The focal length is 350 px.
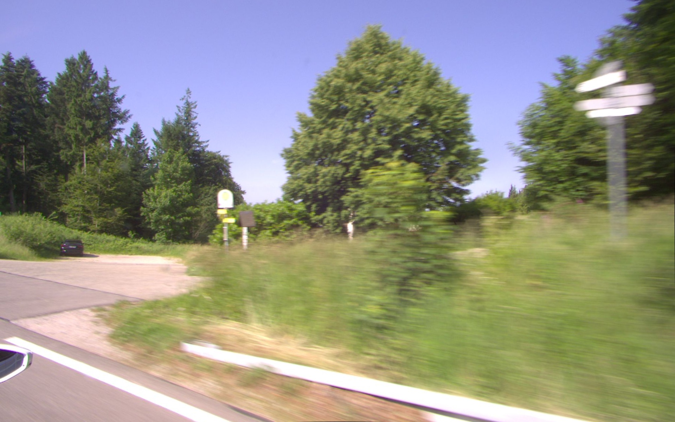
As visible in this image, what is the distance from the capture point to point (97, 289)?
803cm

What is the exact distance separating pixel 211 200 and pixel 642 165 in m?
62.7

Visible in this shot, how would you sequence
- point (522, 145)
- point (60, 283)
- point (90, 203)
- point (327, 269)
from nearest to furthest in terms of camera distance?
point (327, 269) → point (60, 283) → point (522, 145) → point (90, 203)

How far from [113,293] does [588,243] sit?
8.99m

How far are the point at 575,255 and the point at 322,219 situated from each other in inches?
530

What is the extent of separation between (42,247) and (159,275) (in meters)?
26.1

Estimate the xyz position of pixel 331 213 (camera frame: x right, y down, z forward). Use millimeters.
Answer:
(-325, -201, 17556)

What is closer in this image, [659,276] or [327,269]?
[659,276]

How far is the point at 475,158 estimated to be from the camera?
1964cm

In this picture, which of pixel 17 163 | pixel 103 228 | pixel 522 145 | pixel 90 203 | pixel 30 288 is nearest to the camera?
pixel 30 288

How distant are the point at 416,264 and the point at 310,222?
13.4 metres

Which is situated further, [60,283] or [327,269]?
[60,283]

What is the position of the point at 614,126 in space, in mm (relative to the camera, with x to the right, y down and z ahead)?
(3886, -1223, 4853)

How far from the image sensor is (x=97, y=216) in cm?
4540

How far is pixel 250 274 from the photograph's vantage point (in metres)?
5.87

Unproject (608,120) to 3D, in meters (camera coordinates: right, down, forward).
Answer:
(3.76, -1.30, 4.81)

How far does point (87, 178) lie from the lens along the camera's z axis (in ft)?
147

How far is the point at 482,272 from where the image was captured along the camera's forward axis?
4.81 metres

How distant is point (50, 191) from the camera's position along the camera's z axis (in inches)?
2583

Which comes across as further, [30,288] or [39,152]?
[39,152]

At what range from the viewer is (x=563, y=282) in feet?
14.7

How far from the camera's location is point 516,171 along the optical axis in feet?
60.3

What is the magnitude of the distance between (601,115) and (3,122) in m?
66.4
